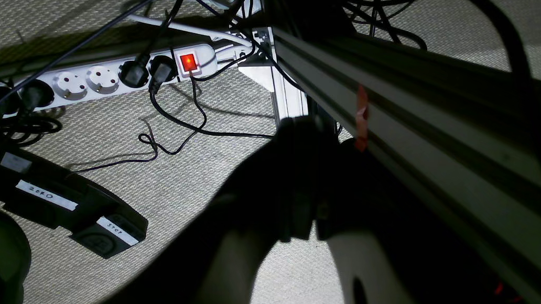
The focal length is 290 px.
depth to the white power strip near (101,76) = 16.2 inches
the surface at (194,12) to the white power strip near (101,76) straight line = 6.2 inches
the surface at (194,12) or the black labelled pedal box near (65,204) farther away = the black labelled pedal box near (65,204)
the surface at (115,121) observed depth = 20.9 inches
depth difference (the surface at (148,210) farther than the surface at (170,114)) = 3.6 inches
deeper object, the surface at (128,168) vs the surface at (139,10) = the surface at (128,168)
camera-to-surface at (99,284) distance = 27.7 inches
